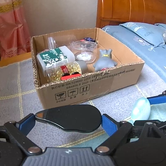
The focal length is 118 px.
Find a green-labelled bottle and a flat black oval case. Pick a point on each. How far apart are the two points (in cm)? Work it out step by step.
Green-labelled bottle: pixel (53, 58), depth: about 26.7 cm
Flat black oval case: pixel (72, 118), depth: about 13.8 cm
Difference across the image: about 11.1 cm
Depth difference = 26.7 - 13.8 = 12.9 cm
Straight-line distance = sqrt(difference across the image^2 + depth difference^2) = sqrt(11.1^2 + 12.9^2) = 17.0 cm
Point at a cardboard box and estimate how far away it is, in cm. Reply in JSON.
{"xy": [85, 88], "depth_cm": 22.5}
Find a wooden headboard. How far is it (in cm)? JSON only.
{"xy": [133, 5], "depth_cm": 86.8}
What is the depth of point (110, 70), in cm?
21.1
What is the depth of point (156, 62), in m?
0.568
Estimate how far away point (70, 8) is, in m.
0.929
